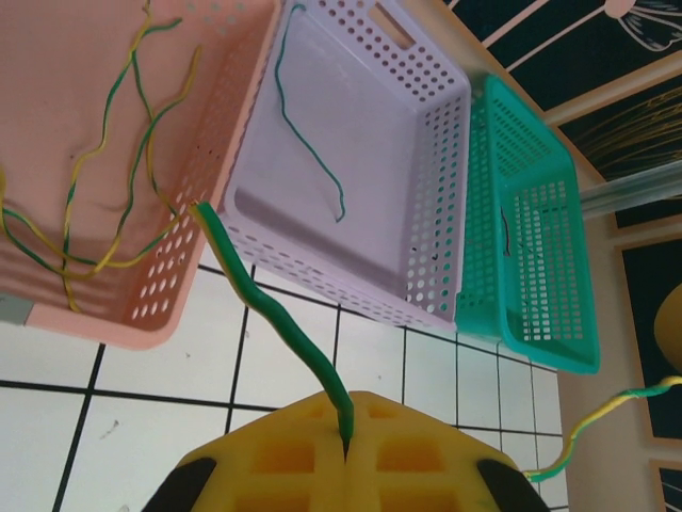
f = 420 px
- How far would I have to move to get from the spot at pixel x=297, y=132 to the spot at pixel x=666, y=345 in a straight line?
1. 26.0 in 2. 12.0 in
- 1
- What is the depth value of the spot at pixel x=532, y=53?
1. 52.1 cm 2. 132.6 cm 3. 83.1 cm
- 1
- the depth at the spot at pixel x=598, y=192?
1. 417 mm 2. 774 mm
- 2
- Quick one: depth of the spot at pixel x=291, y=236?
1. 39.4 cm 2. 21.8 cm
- 1
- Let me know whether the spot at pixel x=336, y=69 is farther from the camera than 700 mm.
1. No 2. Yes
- 1
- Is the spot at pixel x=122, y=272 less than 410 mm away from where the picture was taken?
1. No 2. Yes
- 2
